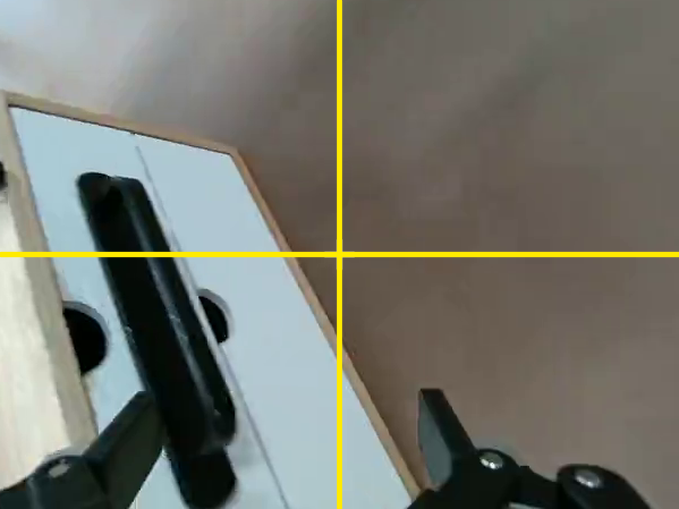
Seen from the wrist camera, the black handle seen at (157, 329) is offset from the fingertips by 3 inches to the left.
